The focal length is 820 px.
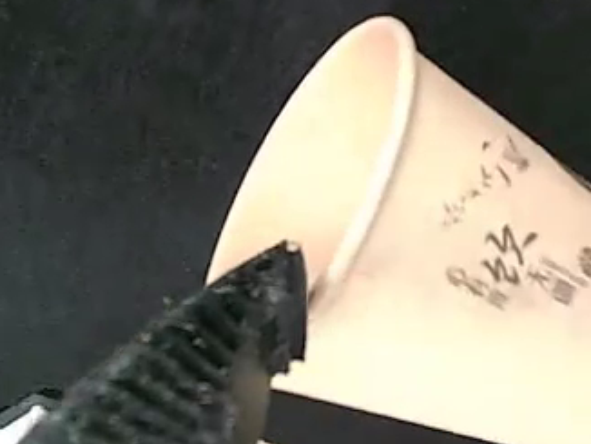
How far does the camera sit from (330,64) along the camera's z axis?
0.179 m

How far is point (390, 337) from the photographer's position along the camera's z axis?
5.53 inches

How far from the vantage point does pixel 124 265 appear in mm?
215

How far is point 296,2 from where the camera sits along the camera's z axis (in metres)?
0.178

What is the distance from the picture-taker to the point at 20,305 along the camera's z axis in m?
0.224

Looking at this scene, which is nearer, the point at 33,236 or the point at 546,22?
the point at 546,22

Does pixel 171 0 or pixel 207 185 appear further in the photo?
pixel 207 185

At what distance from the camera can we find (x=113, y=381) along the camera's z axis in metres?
0.105

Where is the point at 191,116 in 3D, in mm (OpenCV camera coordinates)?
(-24, -25, 193)

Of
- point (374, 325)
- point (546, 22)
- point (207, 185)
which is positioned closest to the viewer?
point (374, 325)

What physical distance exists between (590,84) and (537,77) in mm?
13

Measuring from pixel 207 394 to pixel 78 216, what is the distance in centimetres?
11.6

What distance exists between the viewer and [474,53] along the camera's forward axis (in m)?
0.183

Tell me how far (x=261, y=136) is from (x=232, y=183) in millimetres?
15

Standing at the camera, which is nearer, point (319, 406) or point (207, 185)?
point (207, 185)

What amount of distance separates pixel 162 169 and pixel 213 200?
1.4 cm

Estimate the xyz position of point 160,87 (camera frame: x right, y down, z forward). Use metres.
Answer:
(-0.031, -0.031, 0.190)

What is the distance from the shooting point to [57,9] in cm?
18.2

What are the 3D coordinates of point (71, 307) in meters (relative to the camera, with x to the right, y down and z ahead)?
(-0.058, 0.022, 0.223)

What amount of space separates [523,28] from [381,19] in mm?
33

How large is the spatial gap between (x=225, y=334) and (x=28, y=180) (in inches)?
4.26

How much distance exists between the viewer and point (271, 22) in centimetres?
18.0

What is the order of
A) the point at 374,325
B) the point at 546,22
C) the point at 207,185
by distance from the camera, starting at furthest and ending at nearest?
the point at 207,185, the point at 546,22, the point at 374,325
